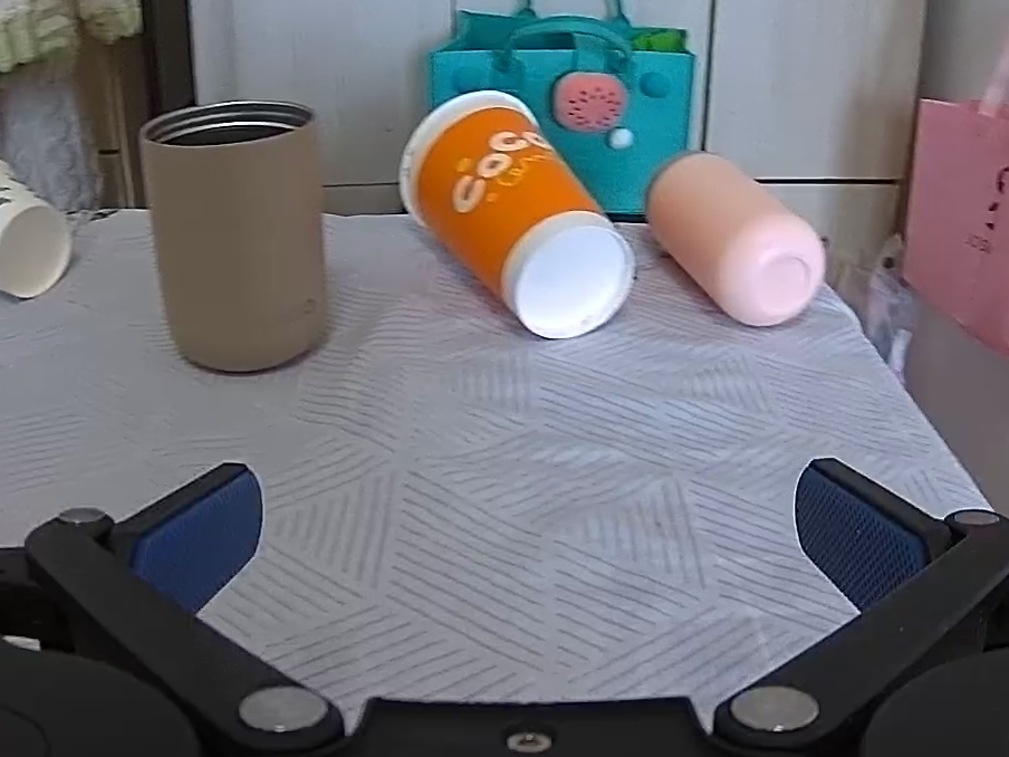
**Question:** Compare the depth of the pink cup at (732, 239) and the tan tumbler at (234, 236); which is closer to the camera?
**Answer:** The tan tumbler.

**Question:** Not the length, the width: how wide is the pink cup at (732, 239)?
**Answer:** 5.8 centimeters.

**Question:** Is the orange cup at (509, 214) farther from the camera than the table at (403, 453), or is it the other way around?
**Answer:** The orange cup.

